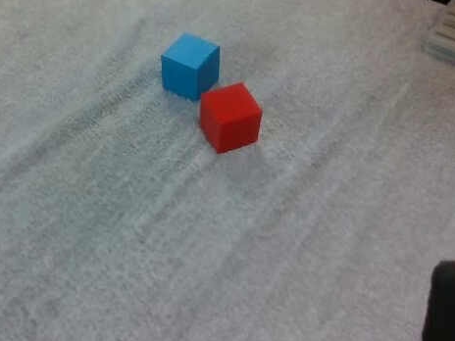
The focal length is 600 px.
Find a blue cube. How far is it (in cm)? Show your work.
Pixel: (189, 62)
Edge pixels: (180, 95), (200, 38)
Span in pixels = sqrt((200 - 180)^2 + (95 - 38)^2) = 60 px
Actual span: about 5.5 cm
Distance from the camera = focal length * actual span / span in pixels = 600 * 5.5 / 60 = 55.0 cm
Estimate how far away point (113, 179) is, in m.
0.49
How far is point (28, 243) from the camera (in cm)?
45.3
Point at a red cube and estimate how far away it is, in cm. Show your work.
Pixel: (230, 114)
Edge pixels: (201, 126), (261, 109)
Span in pixels = sqrt((261 - 201)^2 + (126 - 109)^2) = 62 px
Actual span: about 5.5 cm
Distance from the camera = focal length * actual span / span in pixels = 600 * 5.5 / 62 = 53.2 cm
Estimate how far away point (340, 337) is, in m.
0.40
